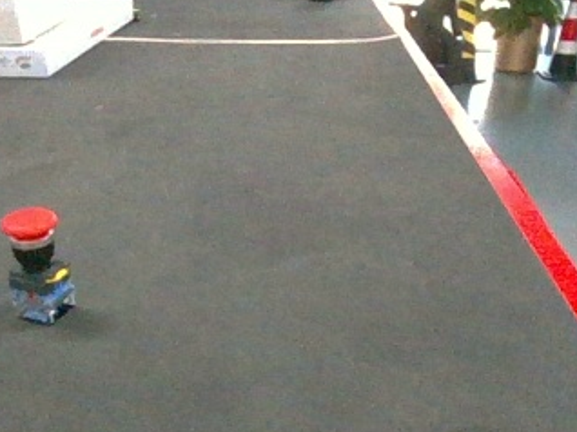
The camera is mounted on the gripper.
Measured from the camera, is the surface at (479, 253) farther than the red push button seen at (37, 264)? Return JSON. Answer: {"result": true}
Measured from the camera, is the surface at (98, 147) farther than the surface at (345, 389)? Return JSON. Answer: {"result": true}
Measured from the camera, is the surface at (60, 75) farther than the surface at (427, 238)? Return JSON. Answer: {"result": true}
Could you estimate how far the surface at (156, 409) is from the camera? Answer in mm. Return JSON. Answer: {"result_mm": 441}
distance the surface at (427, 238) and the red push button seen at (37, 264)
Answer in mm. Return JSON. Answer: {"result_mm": 356}
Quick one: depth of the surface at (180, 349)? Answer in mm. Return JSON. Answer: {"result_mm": 503}
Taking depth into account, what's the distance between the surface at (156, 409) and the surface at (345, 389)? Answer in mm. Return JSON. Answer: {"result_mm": 122}
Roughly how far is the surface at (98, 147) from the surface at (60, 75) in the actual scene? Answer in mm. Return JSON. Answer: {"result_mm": 372}
